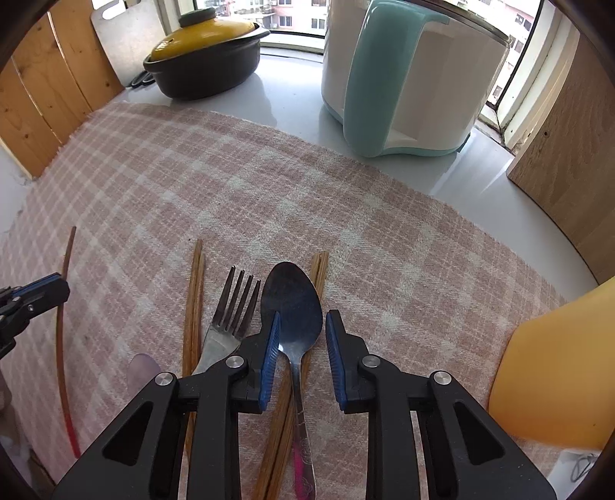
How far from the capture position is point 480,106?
13.5cm

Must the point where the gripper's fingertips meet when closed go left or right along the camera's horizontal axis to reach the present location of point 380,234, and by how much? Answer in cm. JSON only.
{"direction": "right", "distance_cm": 5.3}

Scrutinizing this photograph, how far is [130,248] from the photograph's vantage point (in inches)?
6.07

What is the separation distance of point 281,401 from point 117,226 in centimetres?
19.4

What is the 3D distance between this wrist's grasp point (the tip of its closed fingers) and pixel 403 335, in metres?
0.064

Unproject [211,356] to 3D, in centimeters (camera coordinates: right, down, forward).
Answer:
(-5.5, 6.1, 12.6)

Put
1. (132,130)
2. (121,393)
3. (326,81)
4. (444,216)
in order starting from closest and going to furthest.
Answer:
(121,393), (444,216), (326,81), (132,130)

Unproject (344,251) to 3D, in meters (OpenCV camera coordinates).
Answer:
(0.027, -0.003, 0.155)

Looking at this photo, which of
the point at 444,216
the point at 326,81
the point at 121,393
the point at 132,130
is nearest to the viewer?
the point at 121,393

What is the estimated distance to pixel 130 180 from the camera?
18.1cm

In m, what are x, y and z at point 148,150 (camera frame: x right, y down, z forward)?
(-0.167, -0.114, 0.197)

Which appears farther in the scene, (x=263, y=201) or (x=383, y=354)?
(x=263, y=201)

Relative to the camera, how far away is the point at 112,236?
15.8 centimetres

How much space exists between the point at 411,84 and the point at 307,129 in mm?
114

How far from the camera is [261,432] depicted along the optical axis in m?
0.111

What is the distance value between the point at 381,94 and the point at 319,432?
19.9cm

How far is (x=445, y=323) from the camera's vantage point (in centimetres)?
13.5

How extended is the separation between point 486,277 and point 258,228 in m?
0.181

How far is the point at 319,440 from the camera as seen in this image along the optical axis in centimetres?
10.9

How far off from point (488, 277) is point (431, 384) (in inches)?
5.42

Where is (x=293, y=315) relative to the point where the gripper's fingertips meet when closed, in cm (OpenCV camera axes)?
(-0.7, -0.3, 0.2)

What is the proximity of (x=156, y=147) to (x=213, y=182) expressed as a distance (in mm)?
104

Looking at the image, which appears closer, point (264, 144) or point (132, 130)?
point (264, 144)

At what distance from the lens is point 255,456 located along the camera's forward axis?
0.340 feet

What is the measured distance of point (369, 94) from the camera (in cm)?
10.9

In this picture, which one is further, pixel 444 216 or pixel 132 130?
pixel 132 130

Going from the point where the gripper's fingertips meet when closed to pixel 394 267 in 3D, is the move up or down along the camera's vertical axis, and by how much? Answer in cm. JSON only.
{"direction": "up", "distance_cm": 2.9}
